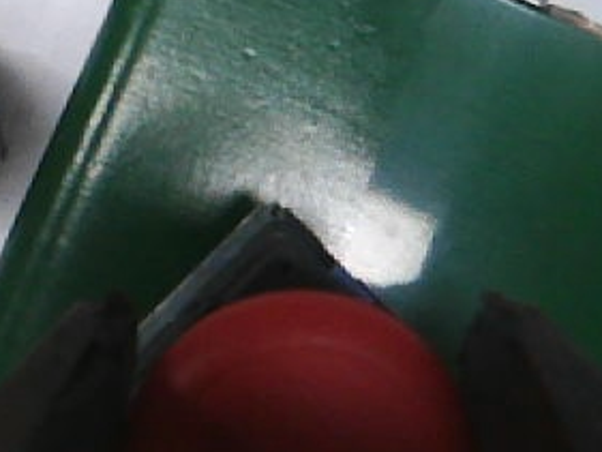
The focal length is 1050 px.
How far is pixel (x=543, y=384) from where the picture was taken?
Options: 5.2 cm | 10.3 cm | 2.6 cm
10.3 cm
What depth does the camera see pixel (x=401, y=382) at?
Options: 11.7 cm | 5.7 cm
11.7 cm
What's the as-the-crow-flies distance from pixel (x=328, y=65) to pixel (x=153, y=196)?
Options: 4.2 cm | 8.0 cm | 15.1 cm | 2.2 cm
4.2 cm
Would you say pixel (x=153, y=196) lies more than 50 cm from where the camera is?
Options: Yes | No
No
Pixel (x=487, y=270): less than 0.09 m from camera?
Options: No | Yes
No
